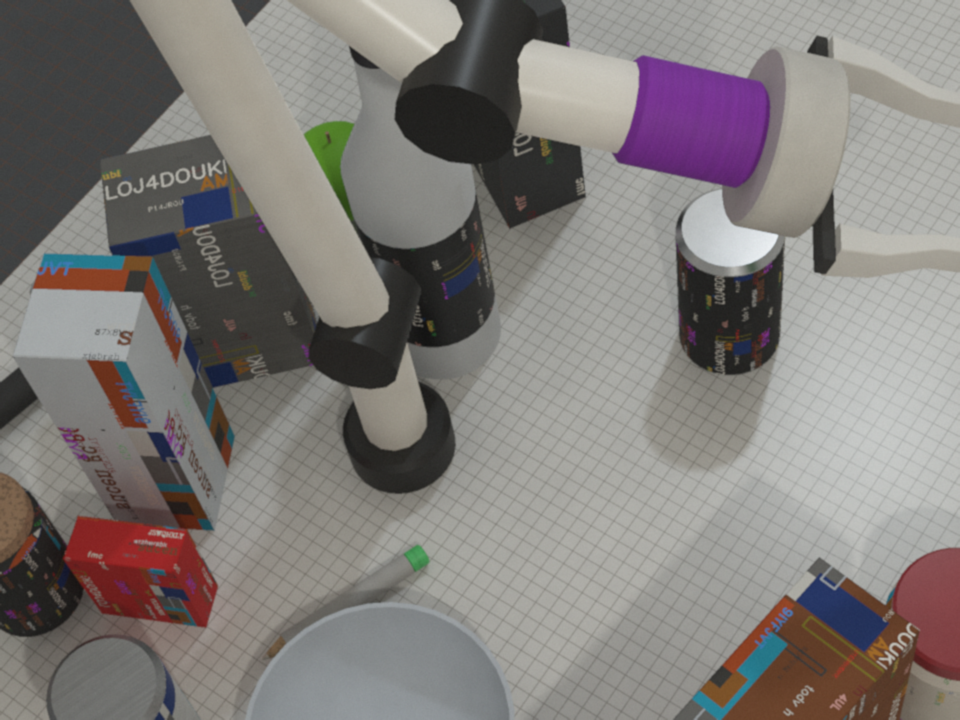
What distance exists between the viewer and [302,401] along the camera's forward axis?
120.5cm

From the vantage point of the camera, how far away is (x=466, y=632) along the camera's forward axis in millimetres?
1048

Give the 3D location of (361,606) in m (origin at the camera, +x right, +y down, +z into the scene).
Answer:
(-0.070, 0.145, 1.064)

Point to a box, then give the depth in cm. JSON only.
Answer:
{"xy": [210, 258], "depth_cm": 110.1}

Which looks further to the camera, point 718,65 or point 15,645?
point 718,65

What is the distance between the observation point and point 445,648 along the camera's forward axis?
41.99 inches

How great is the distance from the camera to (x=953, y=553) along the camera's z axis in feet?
3.186

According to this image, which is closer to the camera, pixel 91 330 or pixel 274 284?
pixel 91 330

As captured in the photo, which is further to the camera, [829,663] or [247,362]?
[247,362]

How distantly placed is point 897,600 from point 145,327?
43.8 cm

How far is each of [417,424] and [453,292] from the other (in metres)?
0.085

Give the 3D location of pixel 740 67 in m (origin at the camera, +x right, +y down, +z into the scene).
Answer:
(0.189, -0.212, 1.315)

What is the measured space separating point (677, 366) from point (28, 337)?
422mm

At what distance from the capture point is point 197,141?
1.110 m

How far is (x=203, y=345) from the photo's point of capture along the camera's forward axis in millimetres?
1175

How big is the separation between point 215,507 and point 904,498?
433 millimetres

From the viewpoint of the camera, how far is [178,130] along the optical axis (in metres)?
1.344

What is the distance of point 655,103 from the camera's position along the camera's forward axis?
77.1cm
